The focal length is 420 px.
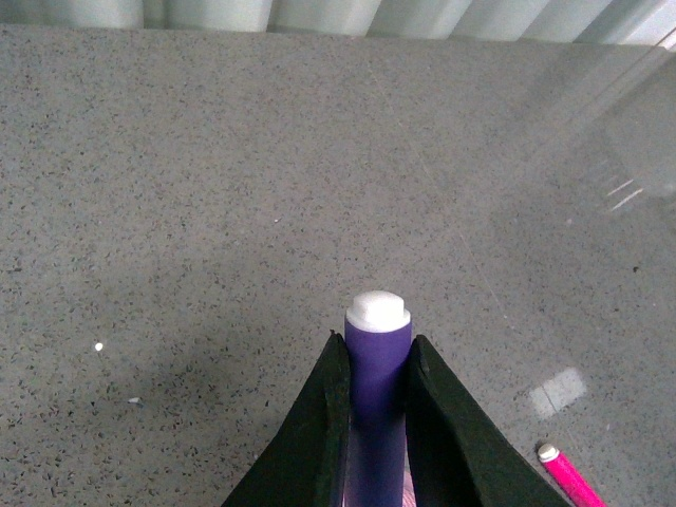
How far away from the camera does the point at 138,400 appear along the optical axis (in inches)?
9.04

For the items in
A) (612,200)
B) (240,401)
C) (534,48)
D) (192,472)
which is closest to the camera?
(192,472)

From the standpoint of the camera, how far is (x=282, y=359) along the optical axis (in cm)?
26.8

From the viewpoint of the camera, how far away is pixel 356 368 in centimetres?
8.6

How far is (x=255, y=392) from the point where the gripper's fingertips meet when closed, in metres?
0.172

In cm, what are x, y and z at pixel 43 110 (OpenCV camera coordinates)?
(-21.1, -10.7, 30.0)

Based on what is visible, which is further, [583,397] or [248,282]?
[583,397]

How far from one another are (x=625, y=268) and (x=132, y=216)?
0.466m

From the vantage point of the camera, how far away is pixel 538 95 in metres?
0.556

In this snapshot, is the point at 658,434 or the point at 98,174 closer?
the point at 98,174

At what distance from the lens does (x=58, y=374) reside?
0.731 ft

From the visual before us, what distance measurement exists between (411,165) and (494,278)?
13.0cm

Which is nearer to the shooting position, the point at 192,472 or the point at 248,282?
the point at 192,472

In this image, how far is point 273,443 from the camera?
2.61 inches

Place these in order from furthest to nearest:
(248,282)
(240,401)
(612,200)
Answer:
(612,200), (248,282), (240,401)

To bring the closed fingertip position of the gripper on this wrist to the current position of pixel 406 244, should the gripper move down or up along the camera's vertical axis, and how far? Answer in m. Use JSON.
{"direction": "up", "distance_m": 0.034}

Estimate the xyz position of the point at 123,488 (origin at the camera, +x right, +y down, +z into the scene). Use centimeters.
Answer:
(-10.7, 11.4, 20.8)

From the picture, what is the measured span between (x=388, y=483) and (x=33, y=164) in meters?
0.302

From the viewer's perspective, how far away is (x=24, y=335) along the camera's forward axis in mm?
227

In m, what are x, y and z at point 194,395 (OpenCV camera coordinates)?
(-0.082, 0.078, 0.241)

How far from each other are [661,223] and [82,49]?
632mm

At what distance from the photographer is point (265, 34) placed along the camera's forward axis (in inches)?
16.74

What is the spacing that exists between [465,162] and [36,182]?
0.368 metres

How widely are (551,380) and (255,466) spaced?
331mm

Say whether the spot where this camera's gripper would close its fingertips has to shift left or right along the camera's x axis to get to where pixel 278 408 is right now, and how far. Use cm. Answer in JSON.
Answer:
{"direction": "left", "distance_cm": 4.5}

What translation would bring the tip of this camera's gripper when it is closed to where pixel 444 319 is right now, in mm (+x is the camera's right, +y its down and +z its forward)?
(73, 25, 224)

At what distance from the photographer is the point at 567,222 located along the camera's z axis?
17.33 inches
